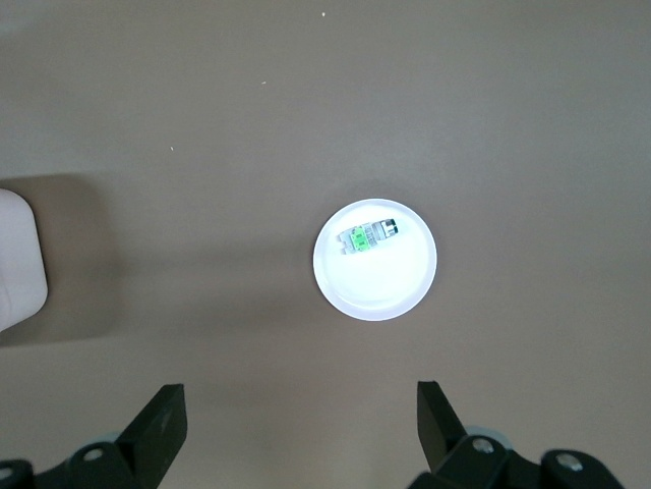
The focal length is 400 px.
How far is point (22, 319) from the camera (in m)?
0.564
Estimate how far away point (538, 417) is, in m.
0.639
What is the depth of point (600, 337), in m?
0.622
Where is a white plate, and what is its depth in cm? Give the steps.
Position in the image: (376, 284)
Edge pixels: (331, 303), (418, 216)
Apparent span = sqrt((418 - 331)^2 + (303 - 216)^2) = 123 px
Real span: about 18.5 cm
Distance from the camera = focal length * real span / apparent span = 400 * 18.5 / 123 = 60.2 cm
